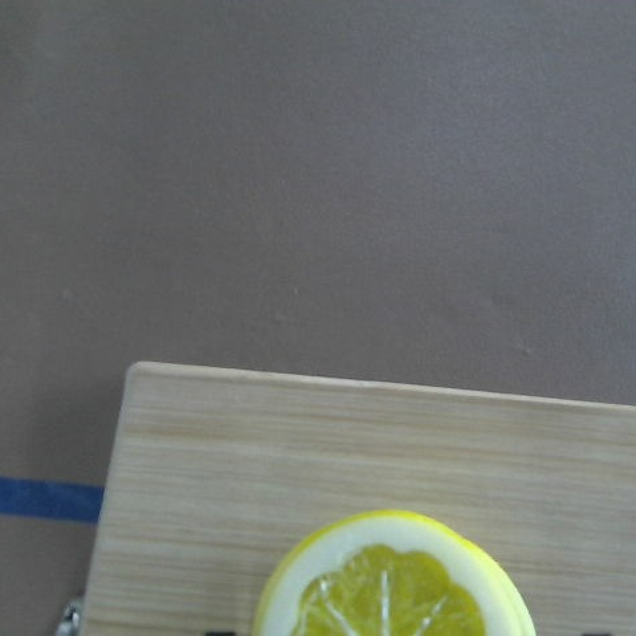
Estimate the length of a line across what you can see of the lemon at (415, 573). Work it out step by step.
Real size ≈ 5.2 cm
Opposite edges: (273, 573), (505, 573)
Size in the image = 505 - 273 = 232 px
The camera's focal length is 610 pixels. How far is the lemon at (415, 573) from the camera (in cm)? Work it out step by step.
Depth = focal length · real size / size in the image = 610 · 5.2 / 232 = 13.7 cm
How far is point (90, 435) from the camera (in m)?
0.18
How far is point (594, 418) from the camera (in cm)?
16.7
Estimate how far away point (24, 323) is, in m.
0.19
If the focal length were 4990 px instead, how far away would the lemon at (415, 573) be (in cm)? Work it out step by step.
Depth = focal length · real size / size in the image = 4990 · 5.2 / 232 = 111.8 cm
